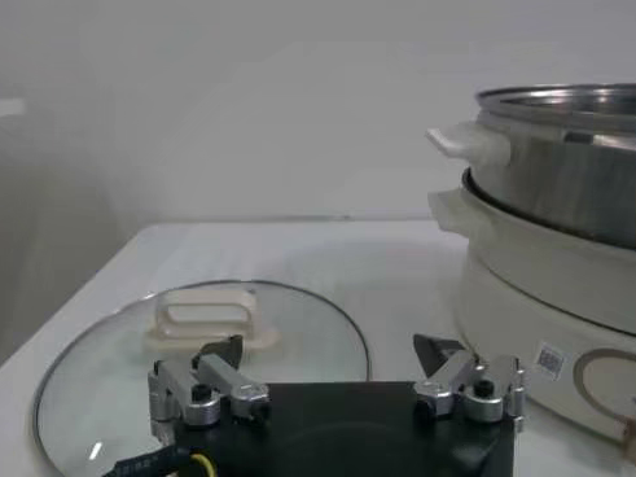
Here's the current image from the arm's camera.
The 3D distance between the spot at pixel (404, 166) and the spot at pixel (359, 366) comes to 39.2 cm.
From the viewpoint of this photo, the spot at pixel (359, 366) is 38.1 cm away.
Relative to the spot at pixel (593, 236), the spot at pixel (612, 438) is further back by 4.6 cm.
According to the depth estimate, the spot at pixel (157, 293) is 50.1 cm from the camera.
